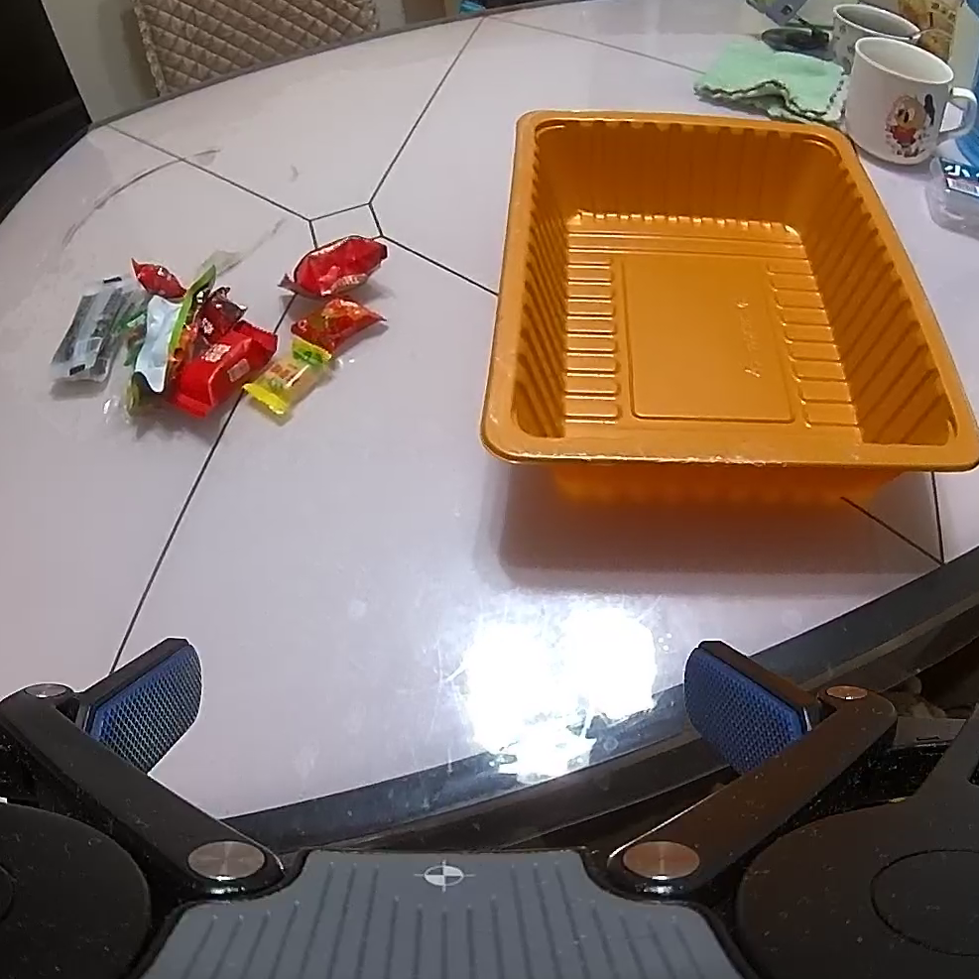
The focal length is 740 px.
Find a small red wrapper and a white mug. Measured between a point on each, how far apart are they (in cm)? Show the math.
Small red wrapper: pixel (336, 268), depth ~ 43.0 cm
White mug: pixel (899, 89), depth ~ 42.1 cm
Gap across the image ~ 43.3 cm
Depth gap = 43.0 - 42.1 = 0.9 cm
Distance = sqrt(gap across the image**2 + depth gap**2) = sqrt(43.3**2 + 0.9**2) = 43.3 cm
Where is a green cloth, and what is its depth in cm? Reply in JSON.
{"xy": [789, 84], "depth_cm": 51.2}
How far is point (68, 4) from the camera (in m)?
1.188
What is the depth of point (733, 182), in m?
0.433
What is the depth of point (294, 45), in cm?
119.8
